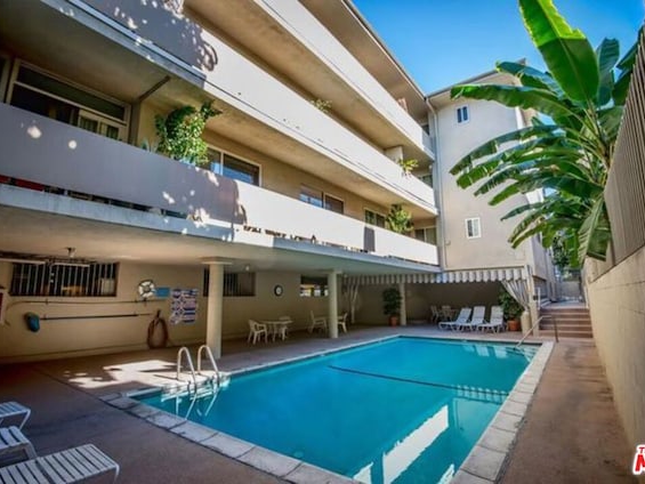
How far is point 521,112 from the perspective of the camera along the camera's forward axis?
19172 mm

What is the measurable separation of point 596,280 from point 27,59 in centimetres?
1297

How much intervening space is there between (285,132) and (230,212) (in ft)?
11.6

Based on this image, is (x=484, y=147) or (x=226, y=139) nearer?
(x=484, y=147)

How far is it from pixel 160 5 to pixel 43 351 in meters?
9.70

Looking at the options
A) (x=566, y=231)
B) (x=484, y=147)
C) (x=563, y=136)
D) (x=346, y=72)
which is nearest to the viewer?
(x=563, y=136)

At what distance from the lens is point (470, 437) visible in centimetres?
576

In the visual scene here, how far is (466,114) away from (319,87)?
9.83m

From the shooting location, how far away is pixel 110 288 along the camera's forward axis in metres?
11.4

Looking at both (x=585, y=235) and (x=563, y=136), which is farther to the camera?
(x=563, y=136)

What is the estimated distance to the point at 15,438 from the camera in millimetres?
3512

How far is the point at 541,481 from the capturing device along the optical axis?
3.65 metres

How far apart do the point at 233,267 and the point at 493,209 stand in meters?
13.3

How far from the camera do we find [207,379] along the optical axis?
7.95 meters

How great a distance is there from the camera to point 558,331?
14970mm

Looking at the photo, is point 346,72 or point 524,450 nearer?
point 524,450

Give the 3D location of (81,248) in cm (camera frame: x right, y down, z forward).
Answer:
(-596, 15, 856)

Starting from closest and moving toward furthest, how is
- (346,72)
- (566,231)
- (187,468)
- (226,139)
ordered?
(187,468) → (566,231) → (226,139) → (346,72)

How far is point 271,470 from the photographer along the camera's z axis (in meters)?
3.95

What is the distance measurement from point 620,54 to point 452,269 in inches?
584

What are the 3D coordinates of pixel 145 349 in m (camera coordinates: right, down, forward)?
(-6.07, 3.70, 11.88)

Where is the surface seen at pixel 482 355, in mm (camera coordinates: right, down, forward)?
(5889, 4187, 12750)

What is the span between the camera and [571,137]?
5.24 metres
